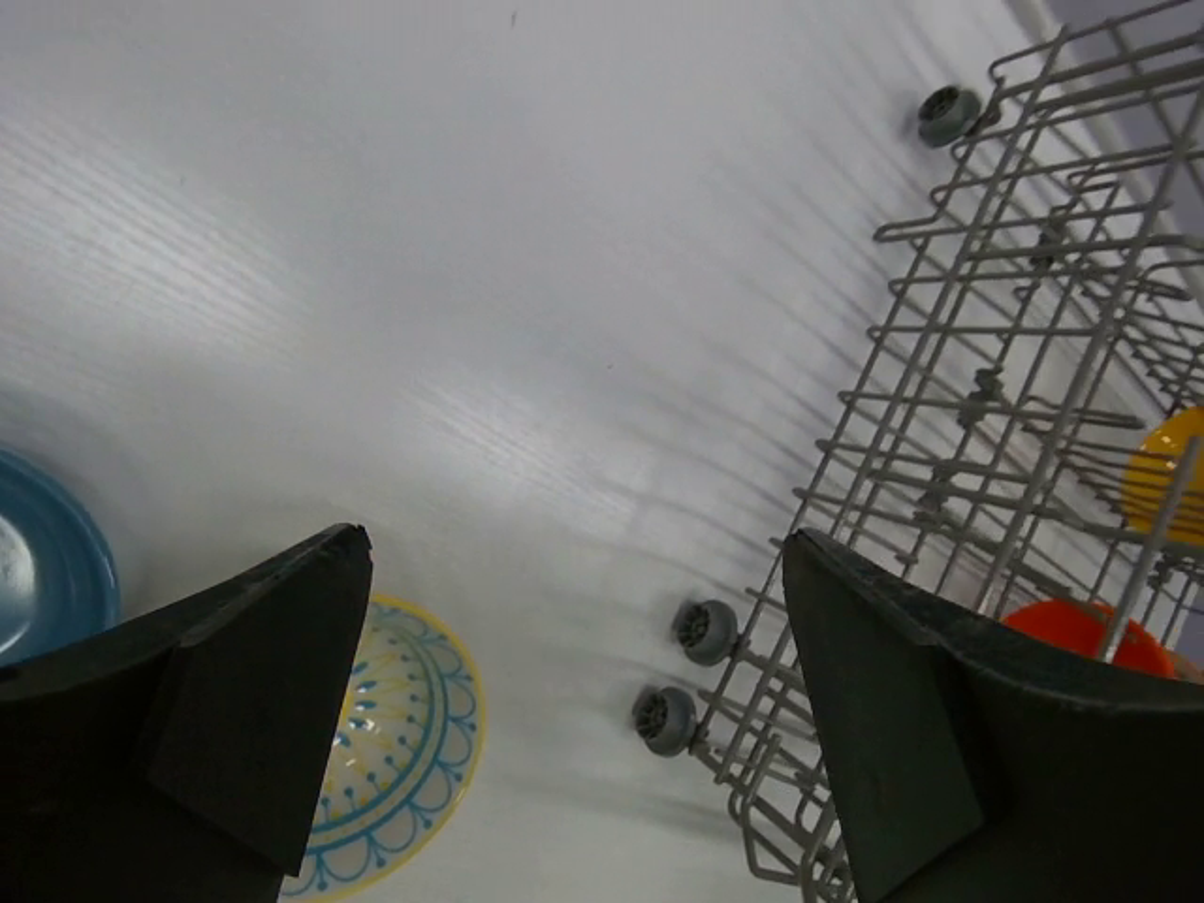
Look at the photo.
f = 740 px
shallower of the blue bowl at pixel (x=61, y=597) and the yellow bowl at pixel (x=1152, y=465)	blue bowl
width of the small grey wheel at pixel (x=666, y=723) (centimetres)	3.2
